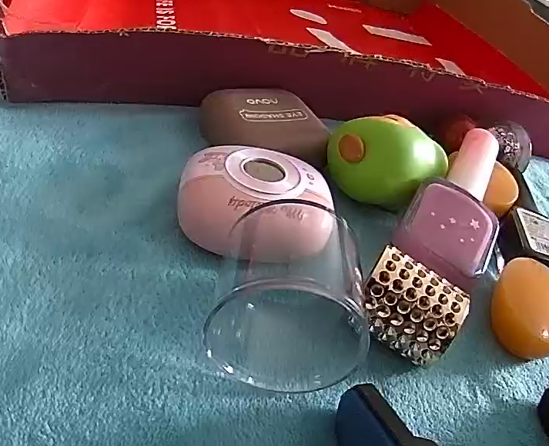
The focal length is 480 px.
Input: So is point [432, 5] further from the camera than 0.2 m, would you say? Answer in JSON.
Output: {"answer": true}
Input: How far from the camera would you say point [252, 311] is (metres)? Answer in JSON.
Output: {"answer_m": 0.137}
Input: Along the viewing direction, how far away is point [407, 245] (metres)? Answer in JSON.
Output: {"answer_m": 0.158}
Input: Using depth, how far is point [171, 167] from point [389, 357] (metres)? Answer in JSON.
Output: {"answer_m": 0.106}
Input: 0.05 m — is point [81, 401] closer than that to the camera? Answer in JSON.
Output: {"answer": false}
